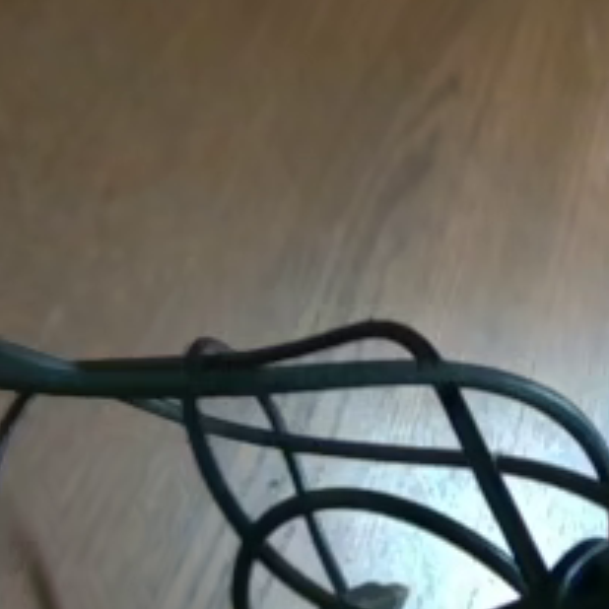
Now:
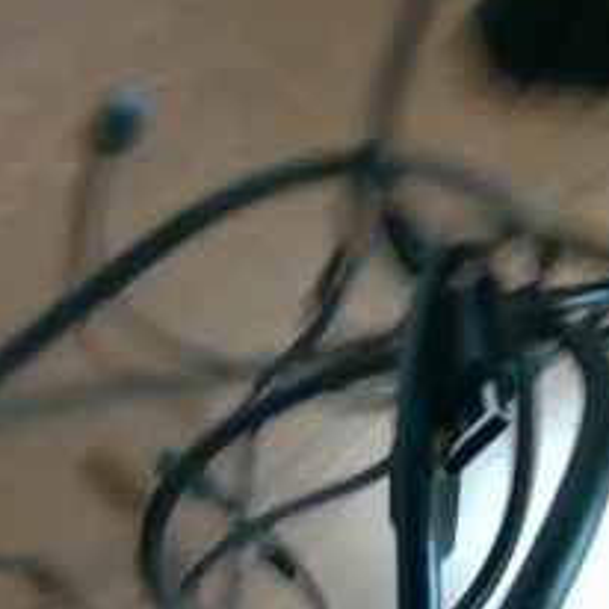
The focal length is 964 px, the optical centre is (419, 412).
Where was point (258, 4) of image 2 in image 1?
out of view
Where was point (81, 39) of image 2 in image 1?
out of view
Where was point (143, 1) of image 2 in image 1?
out of view
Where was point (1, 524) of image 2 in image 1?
out of view
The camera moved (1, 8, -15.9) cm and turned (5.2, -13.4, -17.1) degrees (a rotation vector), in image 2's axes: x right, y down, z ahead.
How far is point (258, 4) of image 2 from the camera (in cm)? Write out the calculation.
In image 1: out of view, so can't triangulate
Estimated depth ≈ 45.2 cm
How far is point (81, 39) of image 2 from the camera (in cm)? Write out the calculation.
In image 1: out of view, so can't triangulate
Estimated depth ≈ 40.5 cm
